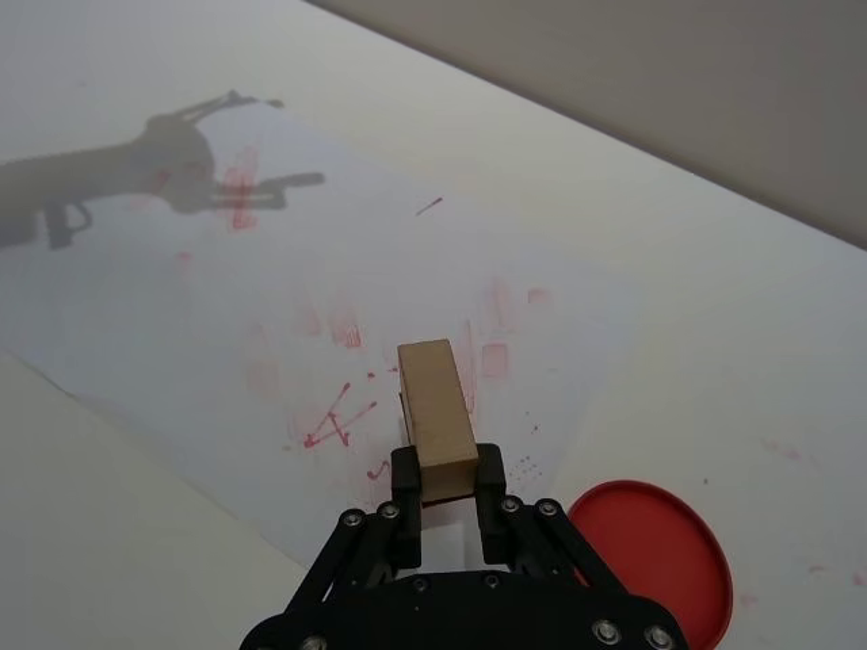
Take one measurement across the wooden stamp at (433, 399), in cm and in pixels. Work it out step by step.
Actual span ≈ 5.1 cm
Edges: (421, 342), (454, 498)
Apparent span = √((454 − 421)² + (498 − 342)²) = 159 px
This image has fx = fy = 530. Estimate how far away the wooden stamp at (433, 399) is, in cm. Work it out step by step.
Depth = focal length × actual span ÷ apparent span = 530 × 5.1 ÷ 159 = 17.0 cm
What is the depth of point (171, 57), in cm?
35.7
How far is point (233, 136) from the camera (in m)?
0.321
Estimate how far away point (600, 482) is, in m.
0.229
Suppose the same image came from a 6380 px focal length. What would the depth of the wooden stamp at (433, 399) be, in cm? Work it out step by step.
Depth = focal length × actual span ÷ apparent span = 6380 × 5.1 ÷ 159 = 204.6 cm
